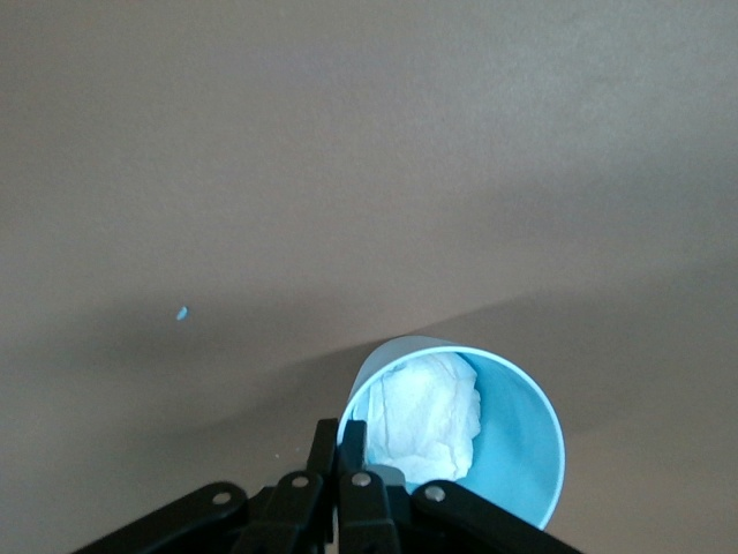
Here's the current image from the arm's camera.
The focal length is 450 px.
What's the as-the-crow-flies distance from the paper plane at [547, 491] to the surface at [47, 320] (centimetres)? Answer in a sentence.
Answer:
The camera can't see the paper plane from here.
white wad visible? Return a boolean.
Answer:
True
